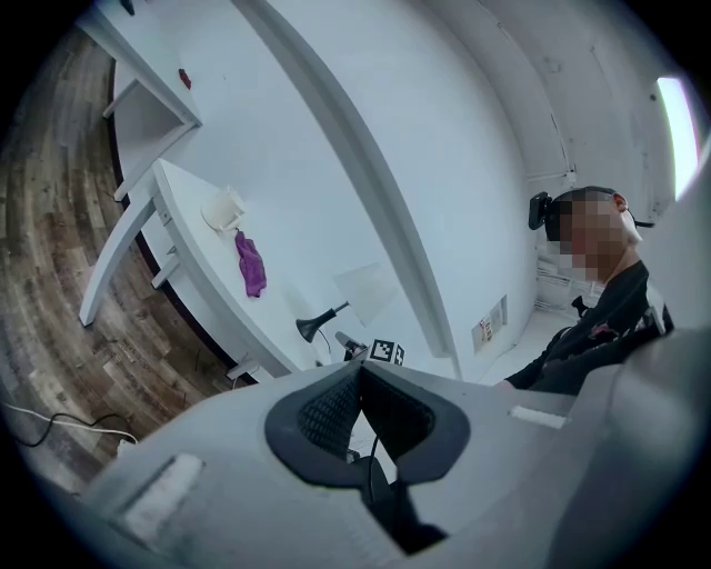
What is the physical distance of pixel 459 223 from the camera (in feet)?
3.082

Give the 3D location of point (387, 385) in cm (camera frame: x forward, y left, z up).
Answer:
(7.9, -1.6, -5.5)

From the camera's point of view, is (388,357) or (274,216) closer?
(388,357)

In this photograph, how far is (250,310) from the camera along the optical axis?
33.7 centimetres

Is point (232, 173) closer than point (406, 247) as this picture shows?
Yes

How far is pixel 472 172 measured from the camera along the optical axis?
0.890m

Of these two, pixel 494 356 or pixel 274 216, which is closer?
pixel 274 216

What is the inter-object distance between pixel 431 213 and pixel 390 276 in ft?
1.447

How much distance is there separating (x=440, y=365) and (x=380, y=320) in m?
0.879

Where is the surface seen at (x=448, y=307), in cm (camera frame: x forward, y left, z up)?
(106.4, -62.1, -18.3)

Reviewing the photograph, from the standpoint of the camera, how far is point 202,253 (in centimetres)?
26.4

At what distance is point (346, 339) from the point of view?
45.3cm

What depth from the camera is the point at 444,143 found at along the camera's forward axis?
790 millimetres

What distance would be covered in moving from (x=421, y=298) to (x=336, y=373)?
3.814 feet

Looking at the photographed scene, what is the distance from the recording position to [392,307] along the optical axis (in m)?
1.102

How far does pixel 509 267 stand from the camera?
122.0cm

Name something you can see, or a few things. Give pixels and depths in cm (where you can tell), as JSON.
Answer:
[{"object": "bench", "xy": [190, 251]}, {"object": "lamp", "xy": [366, 291], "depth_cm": 54.9}, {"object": "cloth", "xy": [250, 265], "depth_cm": 41.1}, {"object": "cup", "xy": [223, 209], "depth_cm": 32.6}]

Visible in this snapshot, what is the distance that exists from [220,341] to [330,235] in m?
0.929
